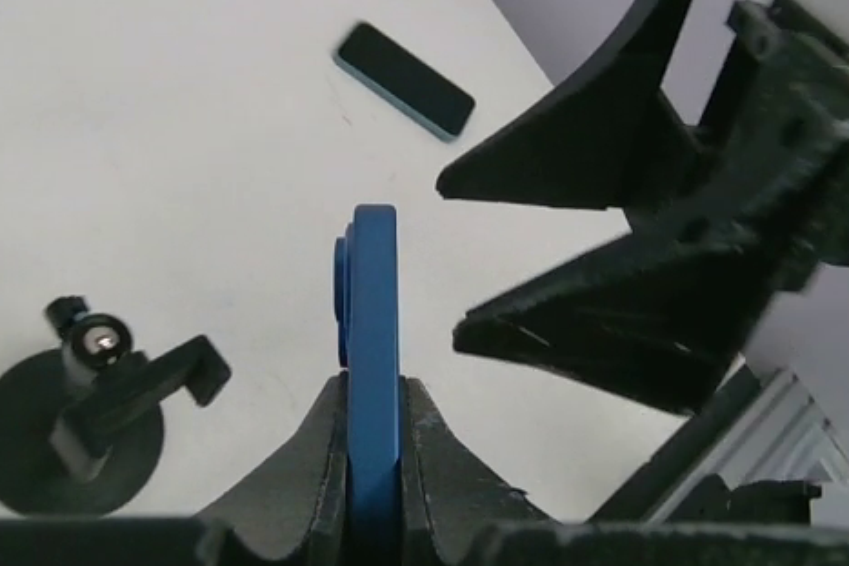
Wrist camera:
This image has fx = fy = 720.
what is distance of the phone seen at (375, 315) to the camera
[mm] It's about 115 millimeters away.
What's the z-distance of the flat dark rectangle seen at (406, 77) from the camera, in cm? I'd estimate 71.2 centimeters.
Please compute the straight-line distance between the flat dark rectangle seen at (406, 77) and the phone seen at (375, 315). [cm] Just about 64.1 centimeters.
